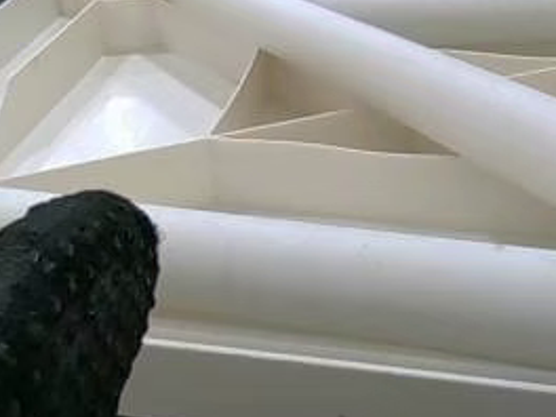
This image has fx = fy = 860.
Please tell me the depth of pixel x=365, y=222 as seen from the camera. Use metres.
0.327 metres
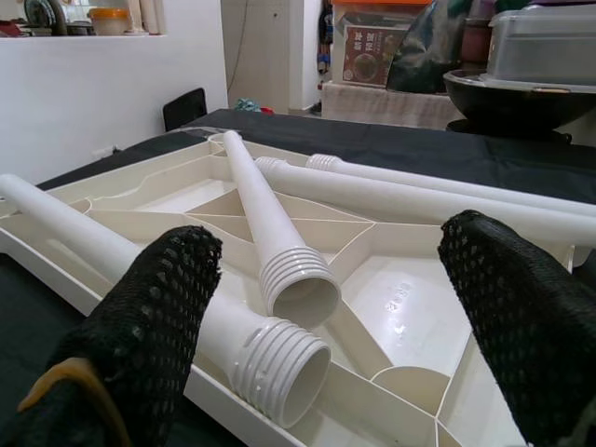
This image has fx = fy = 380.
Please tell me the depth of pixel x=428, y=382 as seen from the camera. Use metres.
0.186 metres
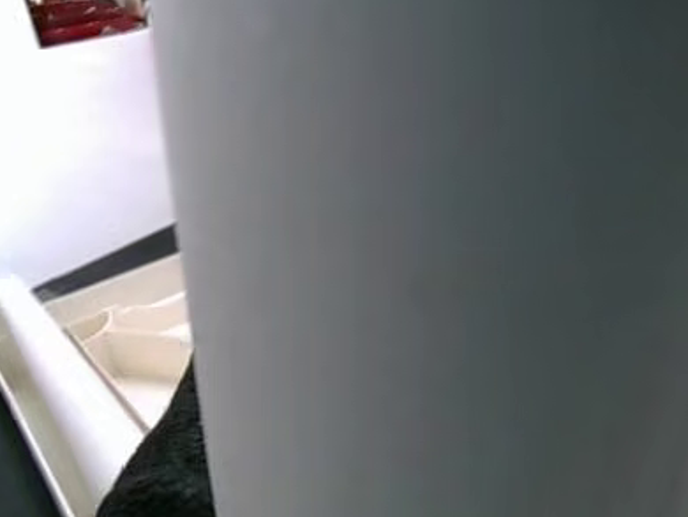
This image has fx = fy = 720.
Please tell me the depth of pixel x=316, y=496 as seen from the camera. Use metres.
0.056 metres
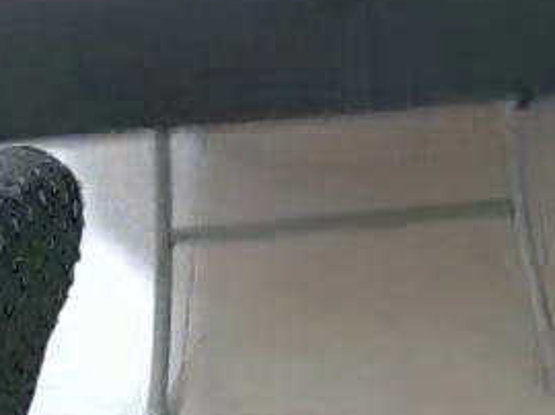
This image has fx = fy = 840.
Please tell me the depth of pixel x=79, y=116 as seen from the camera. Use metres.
0.358 metres
